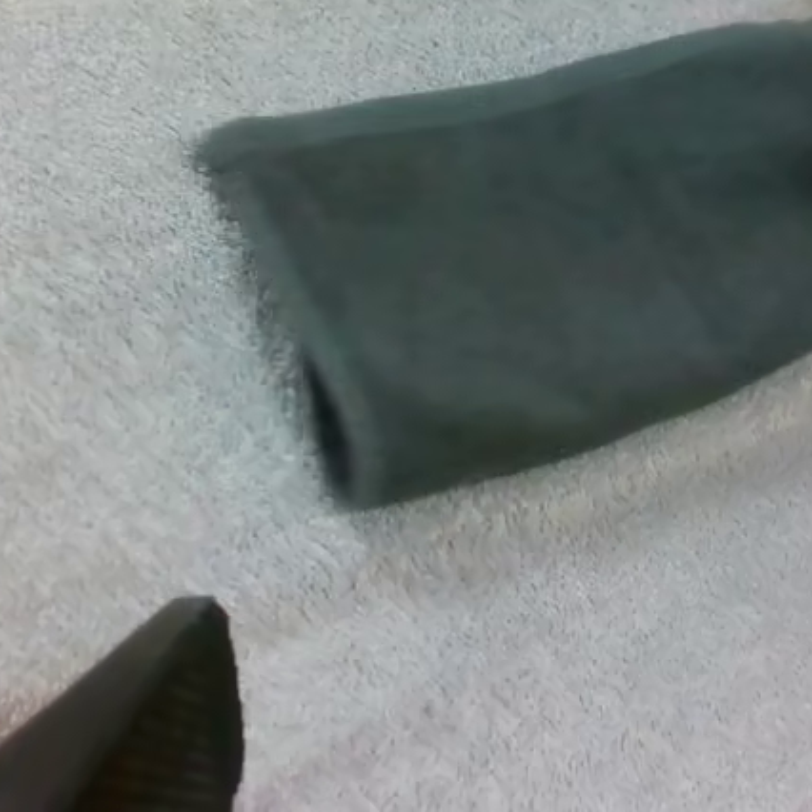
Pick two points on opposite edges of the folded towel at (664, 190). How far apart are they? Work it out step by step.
True size: about 14.5 cm
Edge pixels: (635, 47), (708, 402)
Apparent size = sqrt((708 - 635)^2 + (402 - 47)^2) = 362 px
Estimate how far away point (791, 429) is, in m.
0.432
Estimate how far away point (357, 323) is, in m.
0.367
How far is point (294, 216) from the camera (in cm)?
36.9
